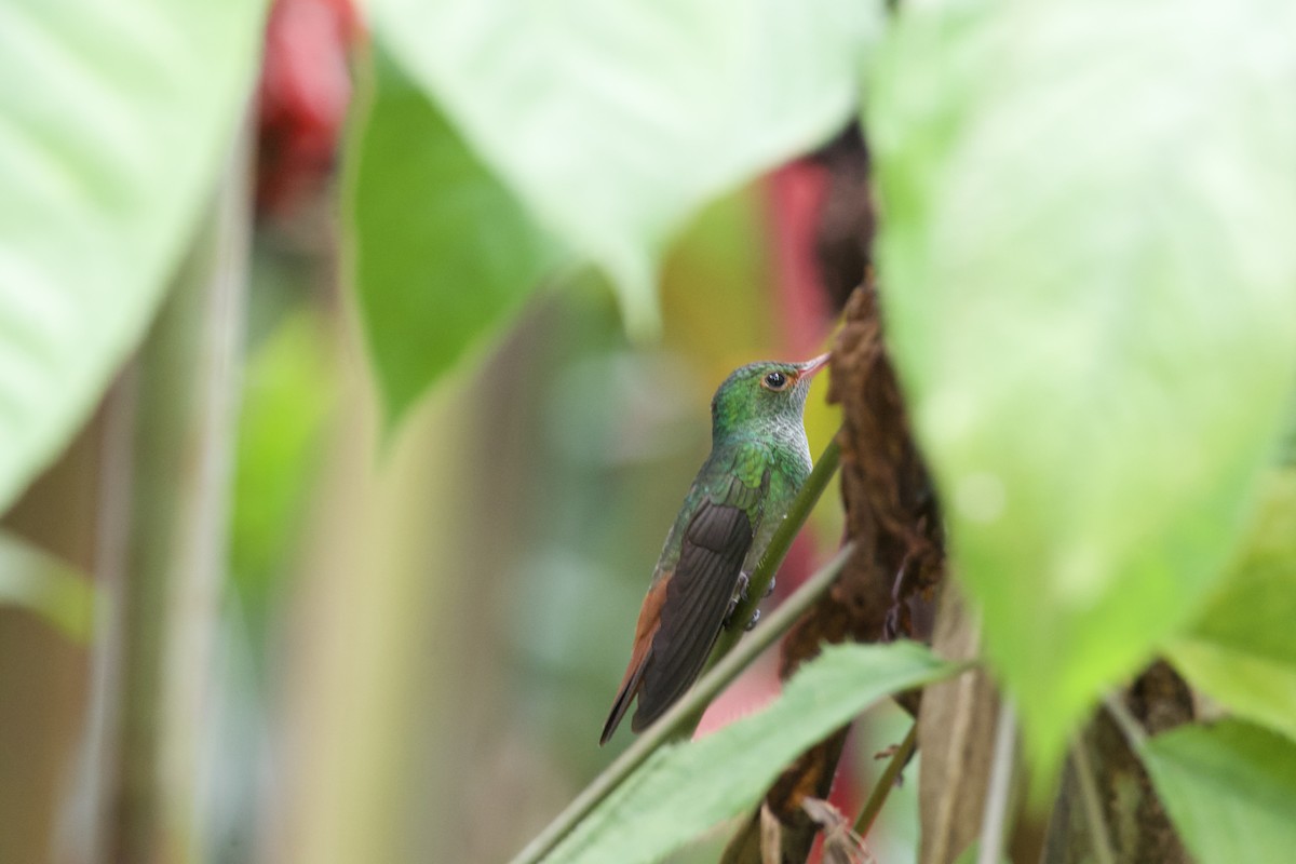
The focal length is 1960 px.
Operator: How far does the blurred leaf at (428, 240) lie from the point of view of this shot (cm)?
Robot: Roughly 34.8 centimeters
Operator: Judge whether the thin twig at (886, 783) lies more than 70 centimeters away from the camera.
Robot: No
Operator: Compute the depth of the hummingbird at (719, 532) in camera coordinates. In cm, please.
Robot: Roughly 41.4 centimeters
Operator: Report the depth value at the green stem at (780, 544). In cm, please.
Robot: Roughly 40.5 centimeters
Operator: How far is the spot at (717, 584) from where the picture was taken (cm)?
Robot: Roughly 41.3 centimeters
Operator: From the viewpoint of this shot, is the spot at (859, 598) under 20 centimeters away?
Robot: No
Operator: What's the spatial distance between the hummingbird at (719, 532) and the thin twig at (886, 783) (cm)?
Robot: Roughly 6.5 centimeters
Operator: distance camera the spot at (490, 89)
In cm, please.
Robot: Roughly 28.6 centimeters
